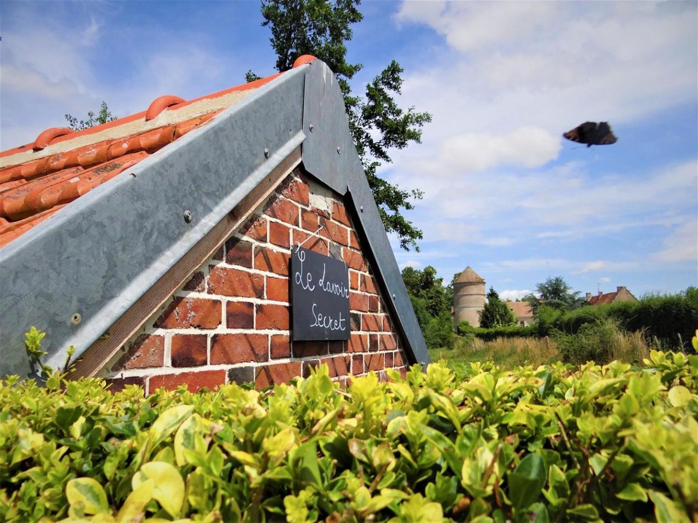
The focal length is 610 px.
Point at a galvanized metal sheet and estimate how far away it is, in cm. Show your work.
Pixel: (326, 128)
Edges: (317, 60), (334, 190)
Span in the image = √((334 − 317)² + (190 − 60)²) = 131 px
Real span ≈ 47.3 cm
Depth = focal length × real span ÷ span in the image = 610 × 47.3 ÷ 131 = 220.3 cm
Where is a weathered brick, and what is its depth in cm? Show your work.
Pixel: (188, 380)
Edges: (148, 383), (225, 377)
Span in the image = √((225 − 148)² + (383 − 377)²) = 77 px
Real span ≈ 19.7 cm
Depth = focal length × real span ÷ span in the image = 610 × 19.7 ÷ 77 = 156.1 cm
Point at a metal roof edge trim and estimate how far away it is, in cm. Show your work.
Pixel: (354, 183)
Edges: (304, 66), (423, 364)
Span in the image = √((423 − 304)² + (364 − 66)²) = 321 px
Real span ≈ 124.8 cm
Depth = focal length × real span ÷ span in the image = 610 × 124.8 ÷ 321 = 237.2 cm
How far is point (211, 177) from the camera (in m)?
1.58
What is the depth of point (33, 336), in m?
1.21
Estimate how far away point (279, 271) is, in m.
1.87
